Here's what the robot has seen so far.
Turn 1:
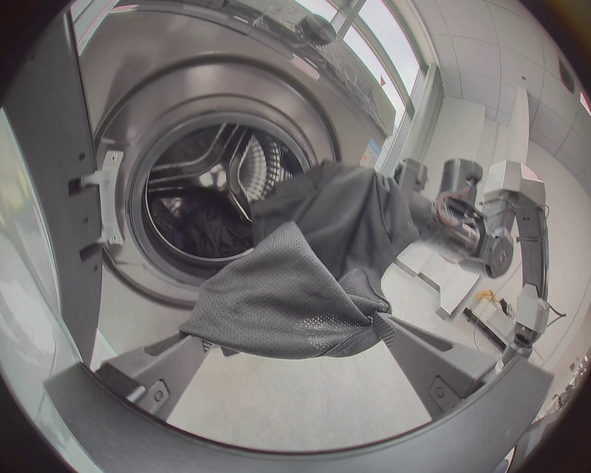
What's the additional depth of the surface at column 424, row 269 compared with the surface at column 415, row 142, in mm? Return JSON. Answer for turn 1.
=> {"value_mm": 577}
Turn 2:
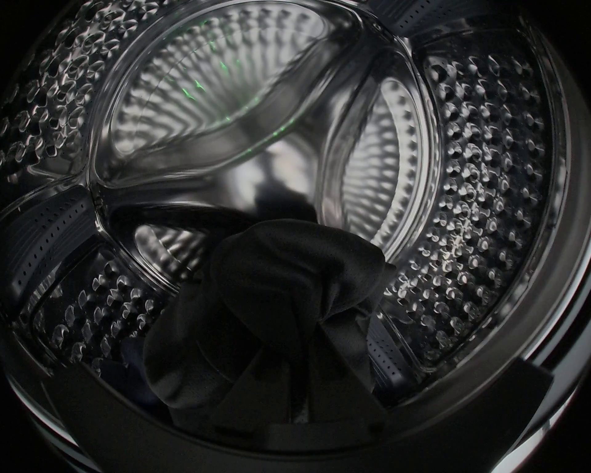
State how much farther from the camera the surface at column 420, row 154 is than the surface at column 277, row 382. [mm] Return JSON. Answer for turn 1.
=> {"value_mm": 1229}
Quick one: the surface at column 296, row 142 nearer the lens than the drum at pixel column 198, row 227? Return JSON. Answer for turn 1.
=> {"value": true}
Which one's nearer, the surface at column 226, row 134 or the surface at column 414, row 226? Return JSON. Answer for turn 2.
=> {"value": "surface at column 226, row 134"}
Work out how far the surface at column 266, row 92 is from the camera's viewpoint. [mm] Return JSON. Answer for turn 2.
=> {"value_mm": 108}
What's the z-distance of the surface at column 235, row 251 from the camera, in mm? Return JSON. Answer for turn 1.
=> {"value_mm": 374}
